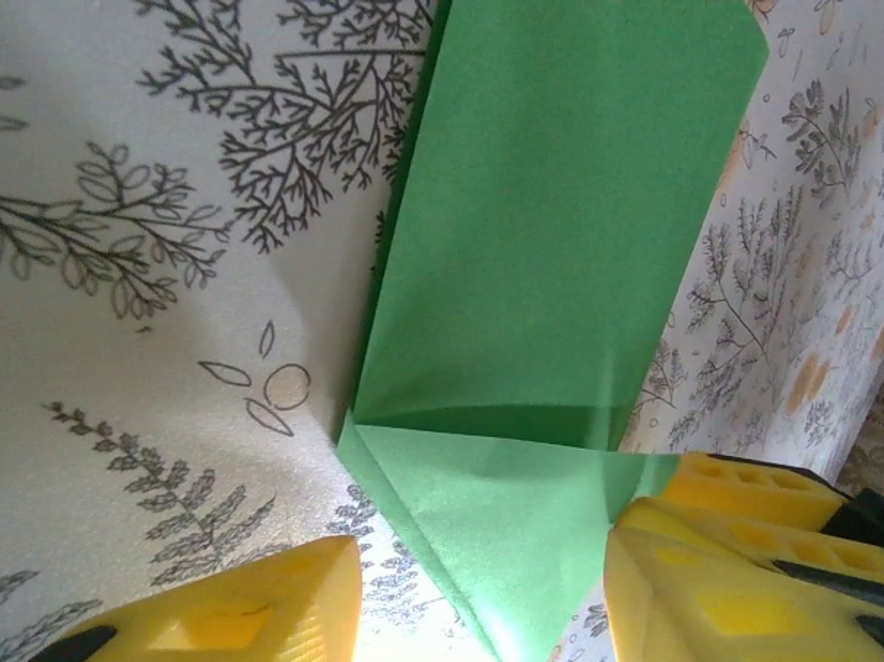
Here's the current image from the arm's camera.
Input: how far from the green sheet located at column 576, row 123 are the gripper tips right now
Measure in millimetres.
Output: 78 millimetres
